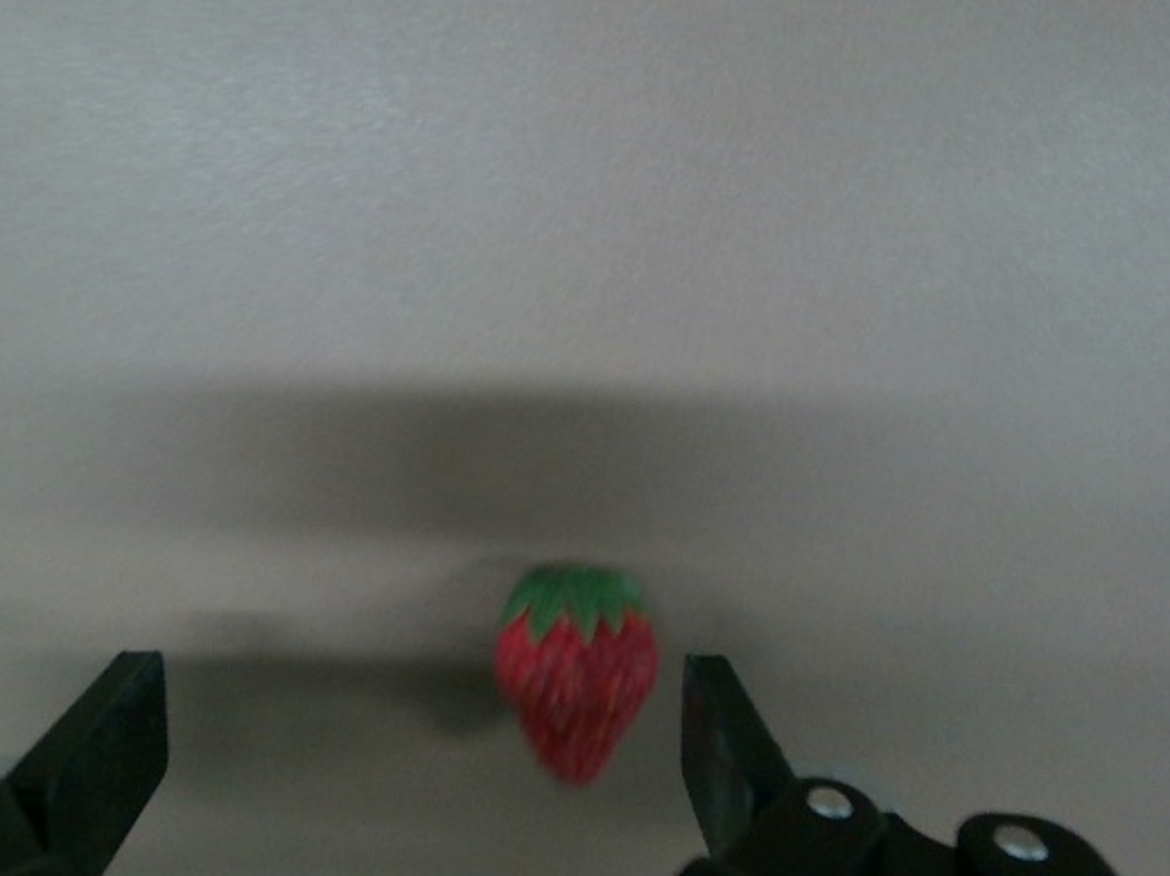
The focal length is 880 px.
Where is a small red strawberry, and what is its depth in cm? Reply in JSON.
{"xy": [577, 655], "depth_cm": 16.7}
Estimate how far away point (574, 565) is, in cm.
18.7
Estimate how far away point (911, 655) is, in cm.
19.6
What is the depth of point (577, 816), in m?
0.191
